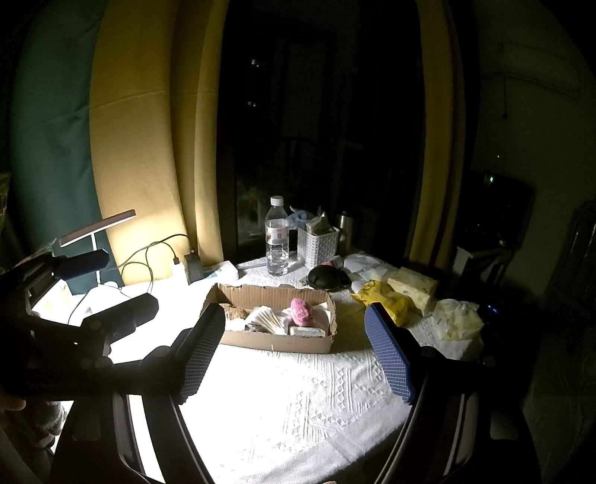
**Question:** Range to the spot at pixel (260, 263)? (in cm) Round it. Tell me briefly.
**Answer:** The depth at the spot at pixel (260, 263) is 71 cm.

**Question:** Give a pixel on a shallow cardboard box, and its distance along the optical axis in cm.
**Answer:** (275, 341), 39 cm

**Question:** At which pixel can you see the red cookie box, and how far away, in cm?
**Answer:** I don't see the red cookie box anywhere in the frame.

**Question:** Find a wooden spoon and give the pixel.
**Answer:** I don't see a wooden spoon.

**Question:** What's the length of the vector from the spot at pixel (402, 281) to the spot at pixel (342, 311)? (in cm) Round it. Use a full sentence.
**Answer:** The distance from the spot at pixel (402, 281) to the spot at pixel (342, 311) is 17 cm.

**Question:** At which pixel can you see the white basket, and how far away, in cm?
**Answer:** (317, 245), 66 cm

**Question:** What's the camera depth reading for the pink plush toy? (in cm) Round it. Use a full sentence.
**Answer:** The pink plush toy lies at roughly 43 cm from the camera.

